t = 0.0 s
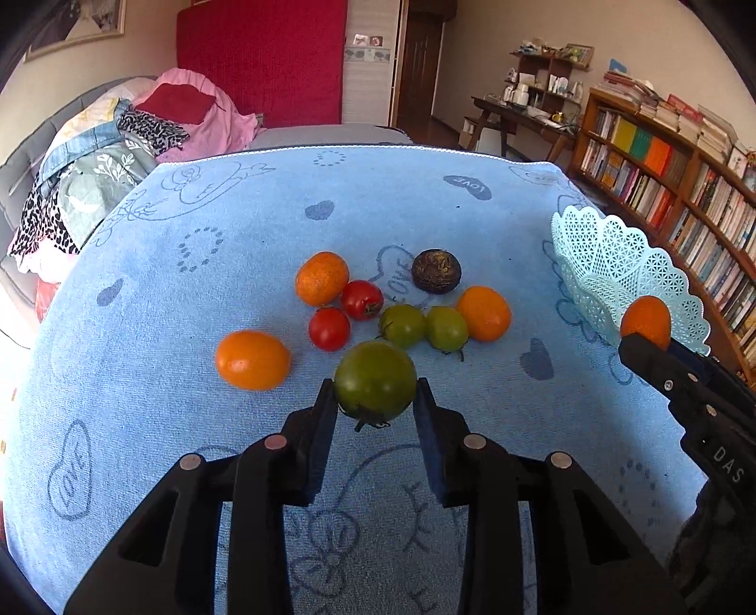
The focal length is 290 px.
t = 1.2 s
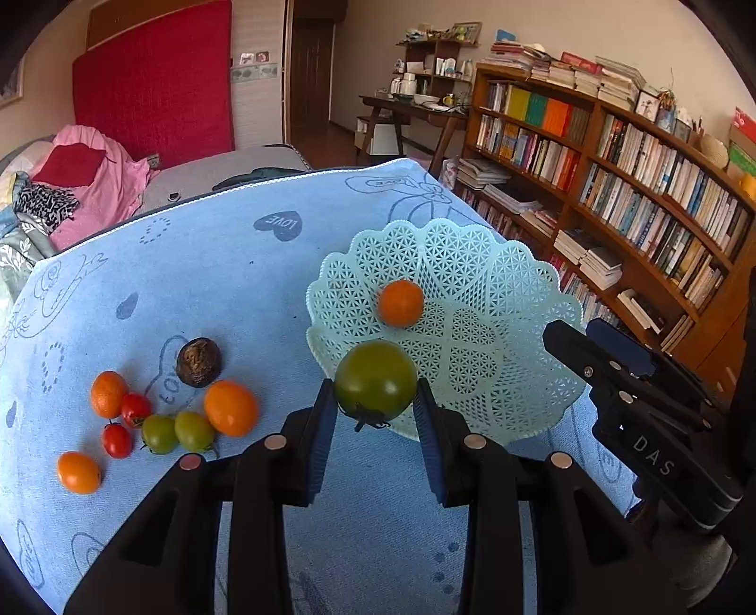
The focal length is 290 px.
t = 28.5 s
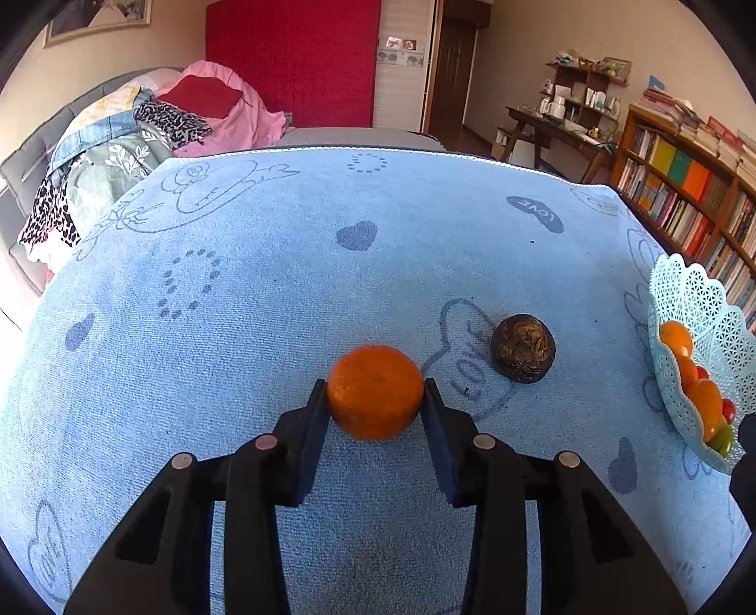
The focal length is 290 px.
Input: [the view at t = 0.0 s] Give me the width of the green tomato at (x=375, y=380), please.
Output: 3.2 centimetres
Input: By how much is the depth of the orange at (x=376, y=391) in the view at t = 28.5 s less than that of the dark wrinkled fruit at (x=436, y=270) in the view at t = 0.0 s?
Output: 11.6 centimetres
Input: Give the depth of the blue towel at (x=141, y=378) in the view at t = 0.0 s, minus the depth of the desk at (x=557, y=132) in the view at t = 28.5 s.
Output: -120.8 centimetres
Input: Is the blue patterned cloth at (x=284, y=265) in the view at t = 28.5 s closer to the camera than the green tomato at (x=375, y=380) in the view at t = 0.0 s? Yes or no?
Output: no
